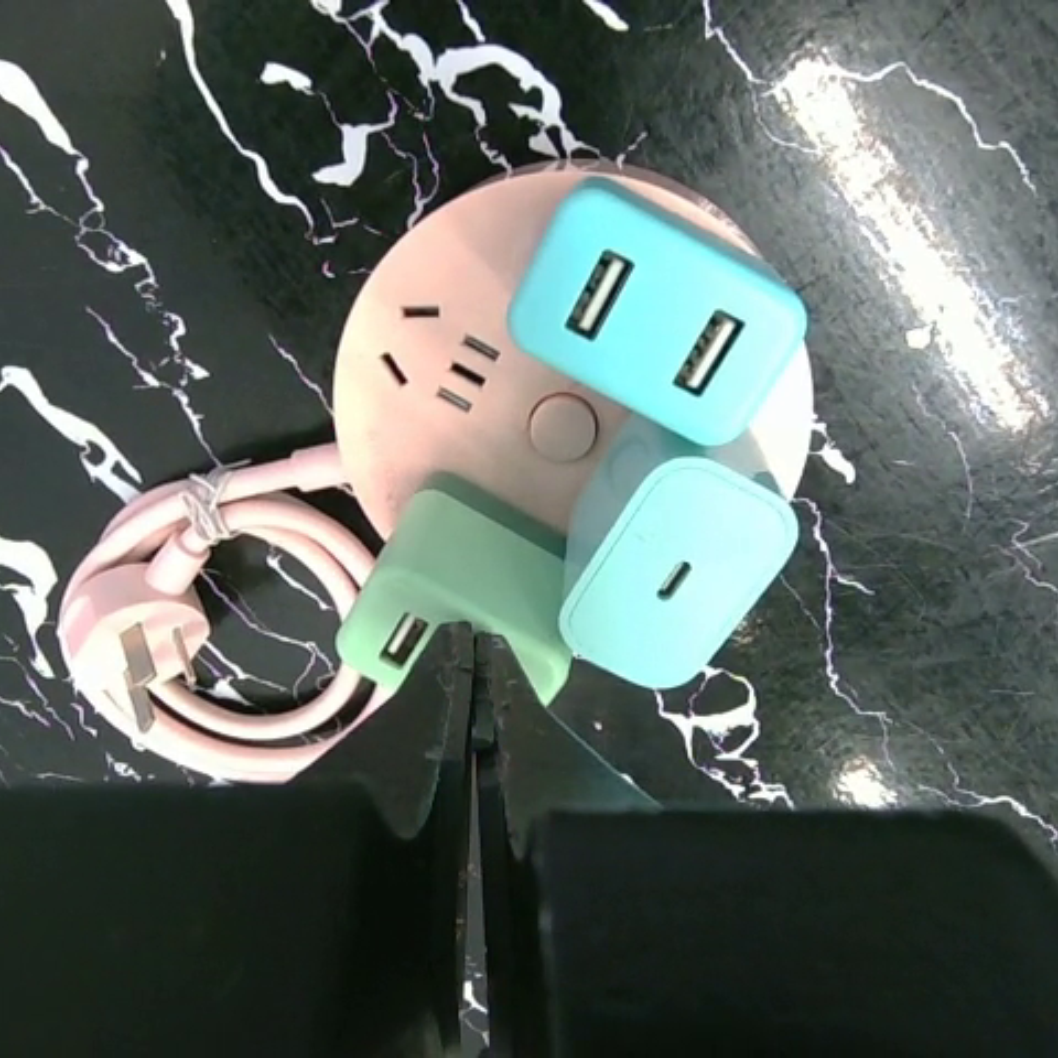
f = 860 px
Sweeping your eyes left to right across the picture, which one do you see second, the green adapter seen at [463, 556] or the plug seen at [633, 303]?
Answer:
The plug
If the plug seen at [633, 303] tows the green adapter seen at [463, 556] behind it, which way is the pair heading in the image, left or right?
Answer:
Right
